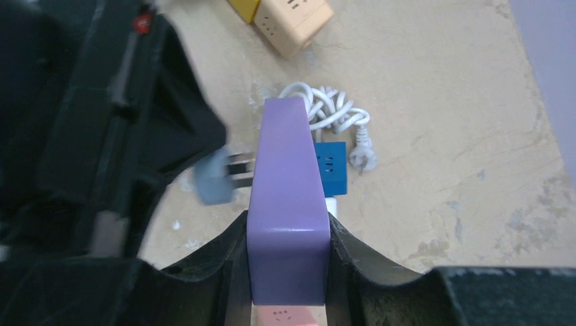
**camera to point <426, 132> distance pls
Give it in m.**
0.427

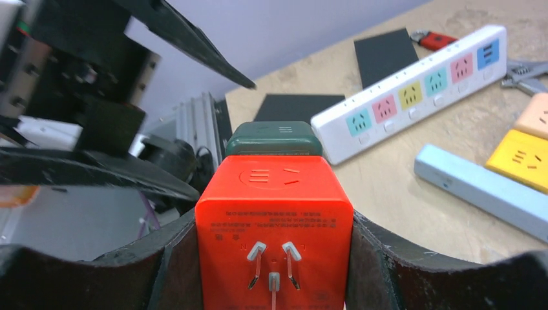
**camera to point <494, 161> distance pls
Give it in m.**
0.310

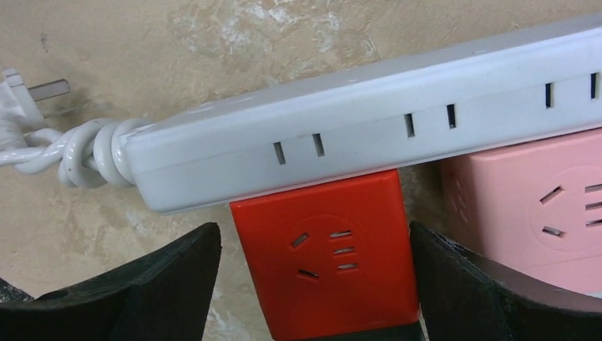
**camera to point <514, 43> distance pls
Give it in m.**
0.106

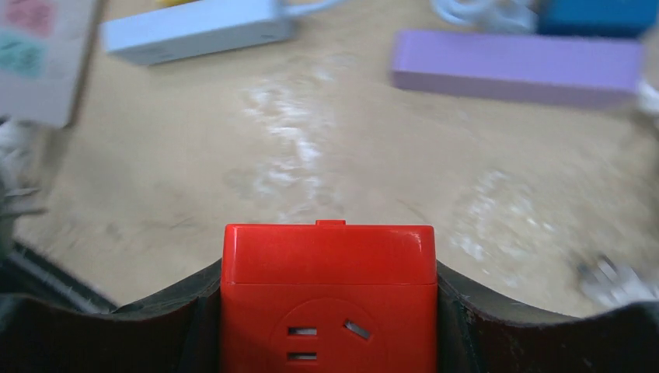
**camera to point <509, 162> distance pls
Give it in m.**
0.273

